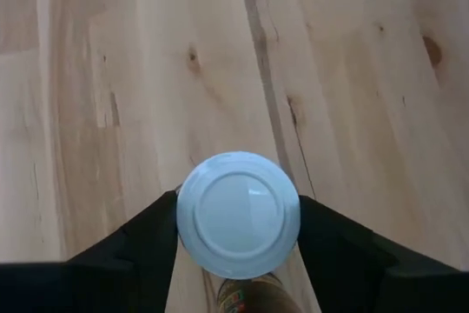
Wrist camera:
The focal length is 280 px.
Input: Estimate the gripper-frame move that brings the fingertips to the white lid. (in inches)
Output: left 0.0 inches, up 0.2 inches, back 0.3 inches
